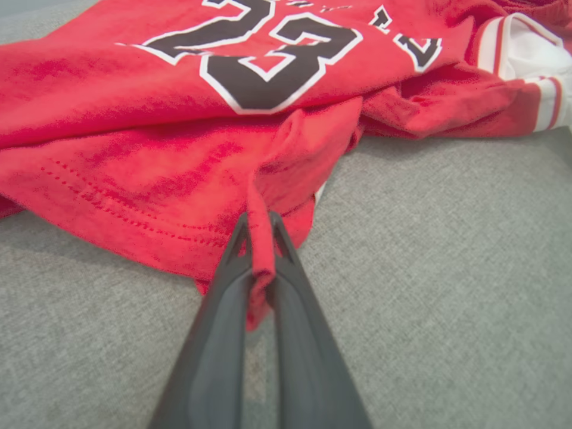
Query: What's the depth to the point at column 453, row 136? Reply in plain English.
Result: The point at column 453, row 136 sits about 0.183 m away.
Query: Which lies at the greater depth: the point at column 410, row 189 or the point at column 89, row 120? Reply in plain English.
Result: Farther: the point at column 410, row 189
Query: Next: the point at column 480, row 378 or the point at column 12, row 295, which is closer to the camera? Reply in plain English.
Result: It's the point at column 12, row 295.
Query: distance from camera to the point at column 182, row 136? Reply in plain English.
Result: The camera is 0.116 m from the point at column 182, row 136.
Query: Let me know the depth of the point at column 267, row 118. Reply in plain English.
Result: Around 0.127 m.
